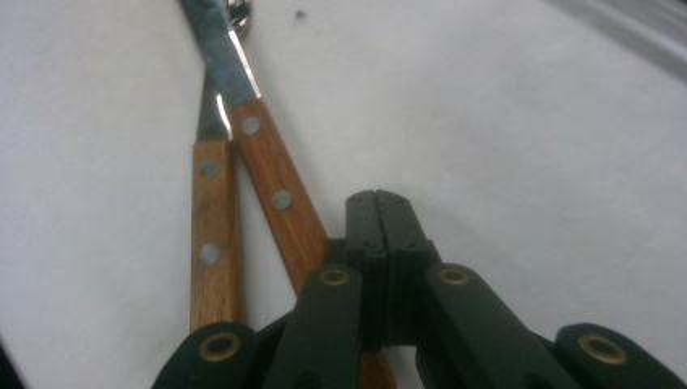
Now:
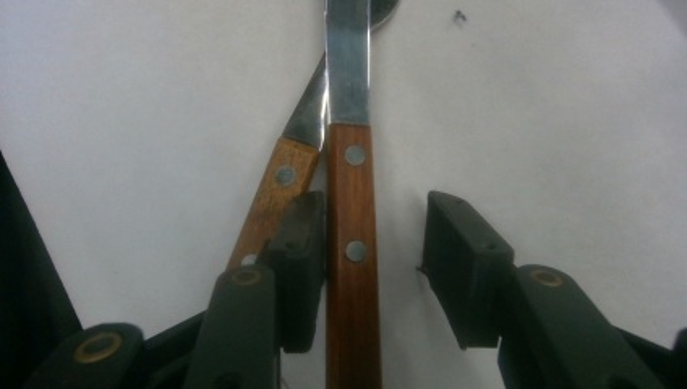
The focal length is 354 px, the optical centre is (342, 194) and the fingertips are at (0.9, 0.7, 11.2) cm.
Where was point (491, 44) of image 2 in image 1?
[332, 28]
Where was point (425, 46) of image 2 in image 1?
[280, 44]
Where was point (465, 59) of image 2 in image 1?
[314, 45]
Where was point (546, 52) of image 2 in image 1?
[380, 19]
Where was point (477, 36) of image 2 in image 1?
[318, 25]
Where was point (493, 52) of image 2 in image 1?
[335, 33]
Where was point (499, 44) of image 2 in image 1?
[338, 26]
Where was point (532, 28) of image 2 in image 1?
[362, 5]
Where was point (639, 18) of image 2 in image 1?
out of view
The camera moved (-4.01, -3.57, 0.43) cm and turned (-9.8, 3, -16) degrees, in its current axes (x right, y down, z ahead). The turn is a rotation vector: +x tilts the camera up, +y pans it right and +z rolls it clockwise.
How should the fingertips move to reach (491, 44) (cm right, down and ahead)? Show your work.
Match in image 1: (332, 28)
Lens distortion: small
With the camera's turn undone = (332, 28) rotated by (9.8, -3, 16) degrees = (372, -51)
Shift in x = 372 - 491 = -119 px
Pixels from centre = 372 - 342 = 30 px
Depth = (focal length × move right - pixels from centre × move ahead) / shift = (354 × (-4.01) - 30 × 0.43) / (-119) = (-1419.54 - 12.9) / (-119) = -1432.44 / (-119) = 12.0 cm
Right of the camera = (x - centre x) × depth / focal length = (491 - 342) × 12.0 / 354 = 5.1 cm
Down from the camera = (y - centre y) × depth / focal length = (44 - 194) × 12.0 / 354 = -5.1 cm
Offset = (right, down, depth) - fingertips = (5.1, -5.1, 12.0) - (0.9, 0.7, 11.2) = (4.2, -5.8, 0.8) cm
Would the fingertips close on that exact spot? no
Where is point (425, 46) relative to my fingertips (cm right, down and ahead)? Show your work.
Match in image 1: (280, 44)
Lens distortion: small
With the camera's turn undone = (280, 44) rotated by (9.8, -3, 16) degrees = (311, -51)
Shift in x = 311 - 425 = -114 px
Pixels from centre = 311 - 342 = -31 px
Depth = (focal length × move right - pixels from centre × move ahead) / shift = (354 × (-4.01) - (-31) × 0.43) / (-114) = (-1419.54 - (-13.33)) / (-114) = -1406.21 / (-114) = 12.3 cm
Right of the camera = (x - centre x) × depth / focal length = (425 - 342) × 12.3 / 354 = 2.9 cm
Down from the camera = (y - centre y) × depth / focal length = (46 - 194) × 12.3 / 354 = -5.1 cm
Offset = (right, down, depth) - fingertips = (2.9, -5.1, 12.3) - (0.9, 0.7, 11.2) = (2.0, -5.8, 1.1) cm
Would the fingertips close on that exact spot? no
